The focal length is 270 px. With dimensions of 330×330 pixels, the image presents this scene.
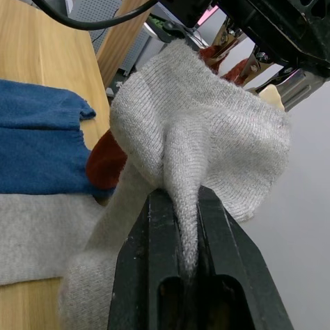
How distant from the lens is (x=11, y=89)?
0.329m

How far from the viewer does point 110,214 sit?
0.390 ft

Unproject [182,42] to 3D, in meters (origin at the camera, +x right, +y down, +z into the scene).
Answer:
(0.007, -0.049, 0.109)

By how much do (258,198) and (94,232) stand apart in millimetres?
76

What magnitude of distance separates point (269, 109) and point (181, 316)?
83 millimetres

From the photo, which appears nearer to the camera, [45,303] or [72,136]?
[45,303]

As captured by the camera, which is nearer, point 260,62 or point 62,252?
point 260,62

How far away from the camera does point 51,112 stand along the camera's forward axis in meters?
0.333

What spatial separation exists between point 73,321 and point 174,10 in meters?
0.150

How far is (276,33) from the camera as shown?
4.68 inches

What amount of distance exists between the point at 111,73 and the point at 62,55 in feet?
0.346

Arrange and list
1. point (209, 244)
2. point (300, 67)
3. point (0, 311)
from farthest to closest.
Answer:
point (0, 311) → point (300, 67) → point (209, 244)

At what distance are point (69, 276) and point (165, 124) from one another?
0.222 feet

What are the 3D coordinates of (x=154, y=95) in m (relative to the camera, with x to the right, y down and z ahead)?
(-0.004, -0.026, 0.103)

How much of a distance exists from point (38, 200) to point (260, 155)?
0.218 metres

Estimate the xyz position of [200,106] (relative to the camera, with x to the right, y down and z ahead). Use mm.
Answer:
(14, -23, 106)

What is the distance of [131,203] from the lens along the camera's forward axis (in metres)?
0.107

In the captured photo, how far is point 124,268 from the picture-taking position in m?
0.062

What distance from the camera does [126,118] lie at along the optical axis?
0.313 feet

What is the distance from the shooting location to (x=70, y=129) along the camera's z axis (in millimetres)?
334

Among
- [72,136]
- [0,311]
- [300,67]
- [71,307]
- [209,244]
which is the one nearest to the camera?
[209,244]

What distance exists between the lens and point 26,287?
0.689 feet

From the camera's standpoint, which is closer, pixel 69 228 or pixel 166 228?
pixel 166 228
